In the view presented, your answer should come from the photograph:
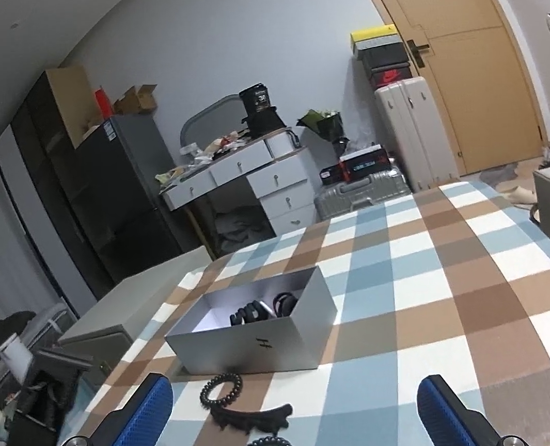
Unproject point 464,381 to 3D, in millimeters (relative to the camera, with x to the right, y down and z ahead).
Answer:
(141, 112, 183)

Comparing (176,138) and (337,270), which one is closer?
(337,270)

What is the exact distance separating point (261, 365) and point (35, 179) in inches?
127.76

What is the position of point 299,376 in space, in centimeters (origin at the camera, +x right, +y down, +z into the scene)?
(2.2, 14.7, 27.9)

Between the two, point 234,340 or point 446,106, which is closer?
point 234,340

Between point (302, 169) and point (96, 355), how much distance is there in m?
1.459

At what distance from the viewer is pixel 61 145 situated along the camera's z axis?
2.259 meters

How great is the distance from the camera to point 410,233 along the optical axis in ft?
1.541

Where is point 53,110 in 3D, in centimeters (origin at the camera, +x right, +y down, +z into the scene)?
(-190.2, -108.9, 215.4)

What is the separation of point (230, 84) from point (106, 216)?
1379mm

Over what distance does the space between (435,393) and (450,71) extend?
2331 millimetres

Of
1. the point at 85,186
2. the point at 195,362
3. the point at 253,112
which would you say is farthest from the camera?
the point at 85,186

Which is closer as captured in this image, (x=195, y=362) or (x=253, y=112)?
(x=195, y=362)

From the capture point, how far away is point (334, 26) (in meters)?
1.881

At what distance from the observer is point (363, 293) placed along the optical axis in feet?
1.215

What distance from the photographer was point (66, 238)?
101.89 inches

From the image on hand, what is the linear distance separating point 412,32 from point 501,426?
2327 mm

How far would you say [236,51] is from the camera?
2104mm

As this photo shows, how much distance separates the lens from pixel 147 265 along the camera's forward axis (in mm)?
2354

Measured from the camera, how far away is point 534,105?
5.364ft

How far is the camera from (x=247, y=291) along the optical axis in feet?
1.303

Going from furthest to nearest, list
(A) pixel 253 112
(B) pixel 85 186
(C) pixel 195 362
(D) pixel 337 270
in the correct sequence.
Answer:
(B) pixel 85 186, (A) pixel 253 112, (D) pixel 337 270, (C) pixel 195 362

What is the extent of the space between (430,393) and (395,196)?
1504 millimetres
